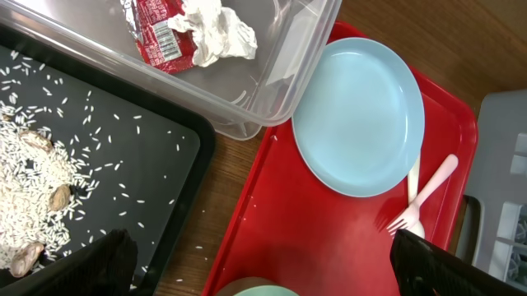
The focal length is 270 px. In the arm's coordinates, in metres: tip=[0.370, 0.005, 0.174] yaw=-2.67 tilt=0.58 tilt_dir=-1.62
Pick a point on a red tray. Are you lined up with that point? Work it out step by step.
Red tray: at (308, 241)
Where the gripper would land: (205, 188)
Gap right in the picture ≈ 0.118 m
Gap up in the picture ≈ -0.064 m
Picture right, in the arm's axes = (cos(yaw), sin(yaw)) = (cos(-2.67), sin(-2.67)) = (-0.891, -0.454)
Picture up, in the arm's axes = (-sin(yaw), cos(yaw)) = (0.454, -0.891)
Move = gap right × picture right + gap up × picture up = 0.118 × (-0.891, -0.454) + (-0.064) × (0.454, -0.891) = (-0.134, 0.003) m
Goal = tip + move = (0.370, 0.005) + (-0.134, 0.003) = (0.236, 0.008) m
Length of the move = √((-0.134)² + 0.003²) = 0.134 m
Lined up (within 0.02 m)? 0.134 ≥ 0.02, so no
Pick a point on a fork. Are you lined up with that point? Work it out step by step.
Fork: at (405, 221)
Where the gripper would land: (205, 188)
Gap right in the picture ≈ 0.242 m
Gap up in the picture ≈ -0.045 m
Picture right, in the arm's axes = (cos(yaw), sin(yaw)) = (cos(-2.67), sin(-2.67)) = (-0.891, -0.454)
Picture up, in the arm's axes = (-sin(yaw), cos(yaw)) = (0.454, -0.891)
Move = gap right × picture right + gap up × picture up = 0.242 × (-0.891, -0.454) + (-0.045) × (0.454, -0.891) = (-0.236, -0.070) m
Goal = tip + move = (0.370, 0.005) + (-0.236, -0.070) = (0.134, -0.065) m
Length of the move = √((-0.236)² + (-0.070)²) = 0.246 m
Lined up (within 0.02 m)? 0.246 ≥ 0.02, so no
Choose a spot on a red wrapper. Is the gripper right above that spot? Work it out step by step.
Red wrapper: at (167, 48)
Where the gripper would land: (205, 188)
Gap right in the picture ≈ -0.039 m
Gap up in the picture ≈ 0.131 m
Picture right, in the arm's axes = (cos(yaw), sin(yaw)) = (cos(-2.67), sin(-2.67)) = (-0.891, -0.454)
Picture up, in the arm's axes = (-sin(yaw), cos(yaw)) = (0.454, -0.891)
Move = gap right × picture right + gap up × picture up = -0.039 × (-0.891, -0.454) + 0.131 × (0.454, -0.891) = (0.094, -0.099) m
Goal = tip + move = (0.370, 0.005) + (0.094, -0.099) = (0.464, -0.094) m
Length of the move = √(0.094² + (-0.099)²) = 0.137 m
Lined up (within 0.02 m)? 0.137 ≥ 0.02, so no
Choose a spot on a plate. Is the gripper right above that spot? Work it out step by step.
Plate: at (359, 114)
Where the gripper would land: (205, 188)
Gap right in the picture ≈ 0.183 m
Gap up in the picture ≈ 0.086 m
Picture right, in the arm's axes = (cos(yaw), sin(yaw)) = (cos(-2.67), sin(-2.67)) = (-0.891, -0.454)
Picture up, in the arm's axes = (-sin(yaw), cos(yaw)) = (0.454, -0.891)
Move = gap right × picture right + gap up × picture up = 0.183 × (-0.891, -0.454) + 0.086 × (0.454, -0.891) = (-0.124, -0.160) m
Goal = tip + move = (0.370, 0.005) + (-0.124, -0.160) = (0.246, -0.155) m
Length of the move = √((-0.124)² + (-0.160)²) = 0.202 m
Lined up (within 0.02 m)? 0.202 ≥ 0.02, so no
